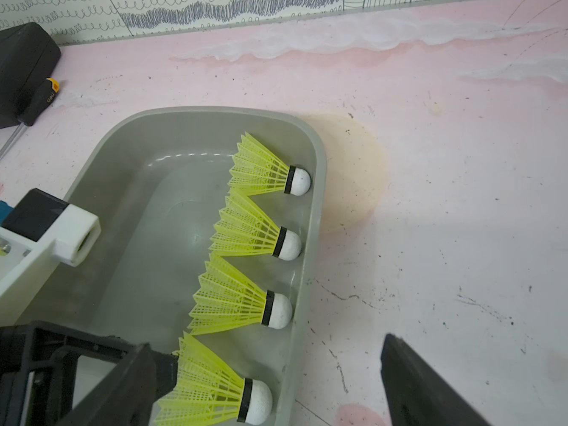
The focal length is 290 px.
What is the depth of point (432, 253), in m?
0.25
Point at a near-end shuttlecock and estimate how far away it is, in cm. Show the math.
Pixel: (262, 174)
Opposite edges: (233, 156), (291, 194)
Size in pixels = √((291 − 233)² + (194 − 156)²) = 69 px
Physical size ≈ 6.7 cm
Distance = focal length × physical size ÷ size in pixels = 290 × 6.7 ÷ 69 = 28.2 cm
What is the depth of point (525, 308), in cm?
21.6
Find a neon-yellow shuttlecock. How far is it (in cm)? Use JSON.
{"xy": [233, 303], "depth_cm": 21.9}
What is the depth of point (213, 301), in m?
0.21
